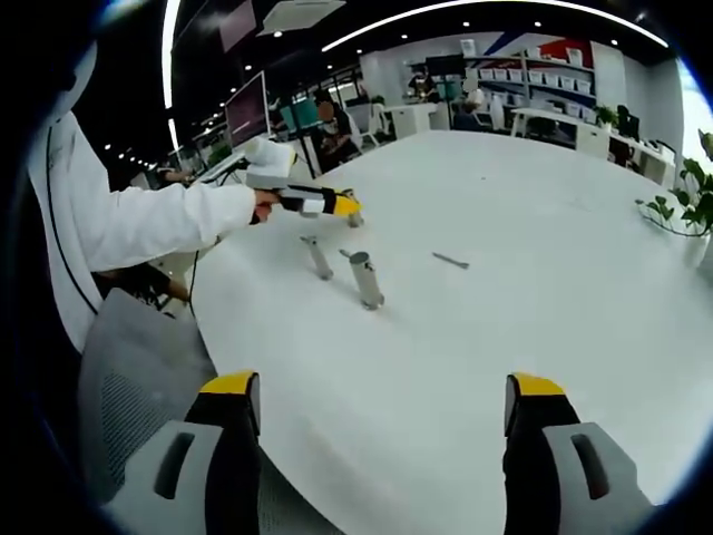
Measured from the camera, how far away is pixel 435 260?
293 millimetres

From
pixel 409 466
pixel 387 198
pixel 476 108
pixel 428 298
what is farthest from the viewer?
pixel 476 108

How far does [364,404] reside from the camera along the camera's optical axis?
179 mm

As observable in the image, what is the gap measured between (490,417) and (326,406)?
139mm

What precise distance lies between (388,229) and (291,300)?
0.18 meters

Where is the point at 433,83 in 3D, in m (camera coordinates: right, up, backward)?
(1.100, 3.302, -3.008)

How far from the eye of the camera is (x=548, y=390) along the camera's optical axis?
7.0 centimetres

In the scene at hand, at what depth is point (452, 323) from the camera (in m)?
0.22

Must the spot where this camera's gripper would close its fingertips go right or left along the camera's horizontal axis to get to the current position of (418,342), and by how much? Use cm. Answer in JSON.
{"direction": "right", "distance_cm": 4.1}

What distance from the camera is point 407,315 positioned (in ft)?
0.78

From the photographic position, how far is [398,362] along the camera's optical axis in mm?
203

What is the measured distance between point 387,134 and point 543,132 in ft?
8.88

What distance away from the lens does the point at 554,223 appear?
29.2 cm

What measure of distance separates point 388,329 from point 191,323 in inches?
12.58

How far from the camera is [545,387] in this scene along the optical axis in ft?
0.24

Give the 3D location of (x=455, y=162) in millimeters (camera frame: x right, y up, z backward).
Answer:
(227, 299, -558)

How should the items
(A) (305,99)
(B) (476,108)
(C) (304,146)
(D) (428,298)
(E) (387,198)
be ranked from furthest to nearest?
(B) (476,108) → (C) (304,146) → (A) (305,99) → (E) (387,198) → (D) (428,298)

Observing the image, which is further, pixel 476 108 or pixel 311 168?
pixel 476 108

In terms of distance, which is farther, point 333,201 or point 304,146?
point 304,146

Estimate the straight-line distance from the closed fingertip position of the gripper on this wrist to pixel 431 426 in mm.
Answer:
77

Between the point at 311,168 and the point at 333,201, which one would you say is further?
the point at 311,168

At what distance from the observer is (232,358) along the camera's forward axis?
24.2 cm

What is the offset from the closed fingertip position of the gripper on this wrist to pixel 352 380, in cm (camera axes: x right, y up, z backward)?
(-2.0, -3.5, -7.3)

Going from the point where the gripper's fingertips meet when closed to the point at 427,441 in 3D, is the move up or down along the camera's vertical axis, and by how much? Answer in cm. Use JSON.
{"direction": "down", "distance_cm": 6.7}

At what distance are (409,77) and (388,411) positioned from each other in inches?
236.64

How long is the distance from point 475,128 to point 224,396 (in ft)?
14.70

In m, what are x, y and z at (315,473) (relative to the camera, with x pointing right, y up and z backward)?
(-0.044, -0.161, -0.137)
